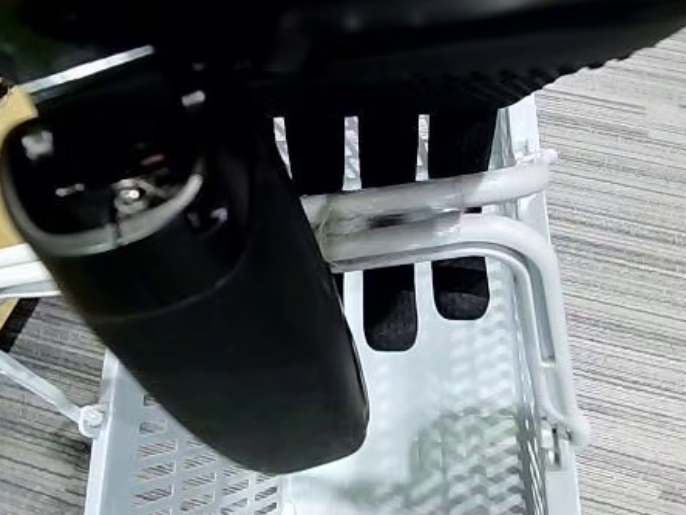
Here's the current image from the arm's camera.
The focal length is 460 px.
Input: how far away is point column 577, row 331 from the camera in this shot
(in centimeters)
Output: Approximately 66 cm.
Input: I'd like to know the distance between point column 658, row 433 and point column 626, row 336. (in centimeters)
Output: Looks like 13 cm.
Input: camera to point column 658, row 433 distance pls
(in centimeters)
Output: Close to 59 cm.
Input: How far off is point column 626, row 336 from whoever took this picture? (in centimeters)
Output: 65 cm from the camera.
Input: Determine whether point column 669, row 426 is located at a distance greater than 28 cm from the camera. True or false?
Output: true
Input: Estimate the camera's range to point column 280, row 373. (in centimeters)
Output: Roughly 7 cm from the viewpoint.
